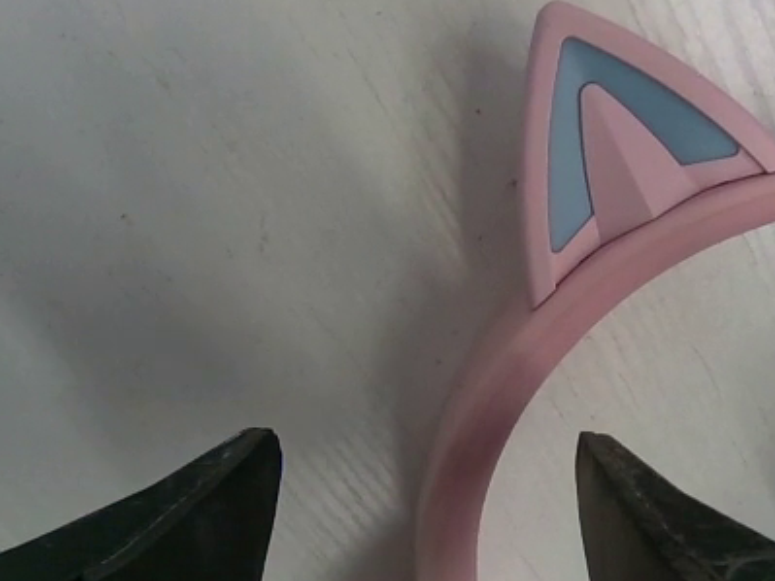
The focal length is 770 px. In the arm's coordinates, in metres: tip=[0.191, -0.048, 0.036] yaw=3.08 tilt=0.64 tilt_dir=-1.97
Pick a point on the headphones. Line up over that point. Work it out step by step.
Headphones: at (649, 170)
Spot straight below the gripper: (423, 444)
Gap right in the image ≈ 0.040 m
Gap up in the image ≈ 0.053 m
Image right, in the arm's axes = (cos(yaw), sin(yaw)) = (cos(3.08), sin(3.08)) = (-0.998, 0.062)
Image up, in the arm's axes = (-sin(yaw), cos(yaw)) = (-0.062, -0.998)
Move = gap right × image right + gap up × image up = 0.040 × (-0.998, 0.062) + 0.053 × (-0.062, -0.998) = (-0.043, -0.050) m
Target = tip + move = (0.191, -0.048) + (-0.043, -0.050) = (0.148, -0.098) m
Distance to move = √((-0.043)² + (-0.050)²) = 0.066 m
Lined up before moving (within 0.02 m)? 0.066 ≥ 0.02, so no
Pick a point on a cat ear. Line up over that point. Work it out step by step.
Cat ear: at (632, 131)
Spot straight below the gripper: (423, 444)
Gap right in the image ≈ 0.036 m
Gap up in the image ≈ 0.059 m
Image right, in the arm's axes = (cos(yaw), sin(yaw)) = (cos(3.08), sin(3.08)) = (-0.998, 0.062)
Image up, in the arm's axes = (-sin(yaw), cos(yaw)) = (-0.062, -0.998)
Move = gap right × image right + gap up × image up = 0.036 × (-0.998, 0.062) + 0.059 × (-0.062, -0.998) = (-0.040, -0.057) m
Target = tip + move = (0.191, -0.048) + (-0.040, -0.057) = (0.151, -0.105) m
Distance to move = √((-0.040)² + (-0.057)²) = 0.070 m
Lined up before moving (within 0.02 m)? 0.070 ≥ 0.02, so no
